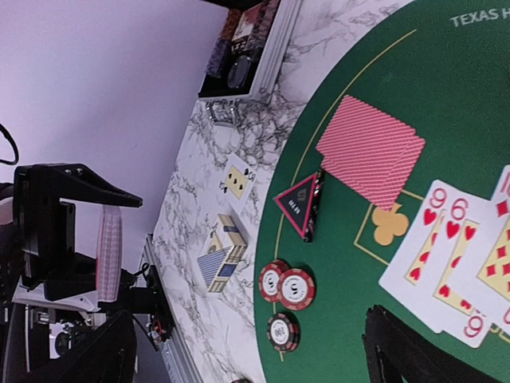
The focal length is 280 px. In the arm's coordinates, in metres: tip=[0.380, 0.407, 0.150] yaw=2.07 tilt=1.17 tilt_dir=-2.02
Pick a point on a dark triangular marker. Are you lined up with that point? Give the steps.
Dark triangular marker: at (298, 203)
Spot straight below the gripper: (399, 301)
Offset right in the image ≈ -0.085 m
Offset up in the image ≈ 0.100 m
Image right, in the arm's axes = (cos(yaw), sin(yaw)) = (cos(2.07), sin(2.07)) = (-0.479, 0.878)
Image up, in the arm's axes = (-sin(yaw), cos(yaw)) = (-0.878, -0.479)
Move = offset right × image right + offset up × image up = -0.085 × (-0.479, 0.878) + 0.100 × (-0.878, -0.479) = (-0.047, -0.123) m
Target = tip + move = (0.380, 0.407) + (-0.047, -0.123) = (0.333, 0.284) m
Distance to move = √((-0.047)² + (-0.123)²) = 0.132 m
Lined up (within 0.02 m)? 0.132 ≥ 0.02, so no
